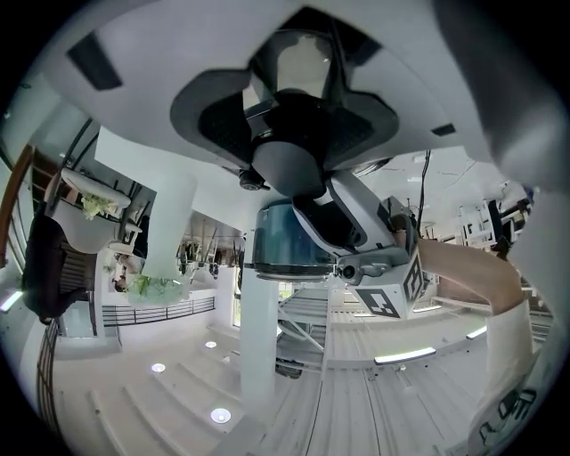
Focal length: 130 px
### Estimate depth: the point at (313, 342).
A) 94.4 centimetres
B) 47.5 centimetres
A

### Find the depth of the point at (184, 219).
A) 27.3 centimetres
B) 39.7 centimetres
A

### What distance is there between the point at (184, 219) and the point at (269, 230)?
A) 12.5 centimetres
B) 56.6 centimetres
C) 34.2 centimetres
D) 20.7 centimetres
D

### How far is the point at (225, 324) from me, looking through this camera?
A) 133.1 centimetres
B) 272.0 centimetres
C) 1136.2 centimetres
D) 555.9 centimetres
D

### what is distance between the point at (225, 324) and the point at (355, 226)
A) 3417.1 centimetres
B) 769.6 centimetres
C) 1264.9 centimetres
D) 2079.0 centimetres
B

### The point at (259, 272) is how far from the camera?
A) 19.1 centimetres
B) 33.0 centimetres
B

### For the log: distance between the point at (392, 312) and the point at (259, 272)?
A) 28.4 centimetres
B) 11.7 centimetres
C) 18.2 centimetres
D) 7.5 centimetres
A

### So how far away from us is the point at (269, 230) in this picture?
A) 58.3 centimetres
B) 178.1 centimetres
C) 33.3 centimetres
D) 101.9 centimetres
C

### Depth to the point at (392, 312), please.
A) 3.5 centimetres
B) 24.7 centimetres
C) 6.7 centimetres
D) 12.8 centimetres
D

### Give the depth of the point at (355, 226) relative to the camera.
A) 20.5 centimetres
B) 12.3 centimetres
B

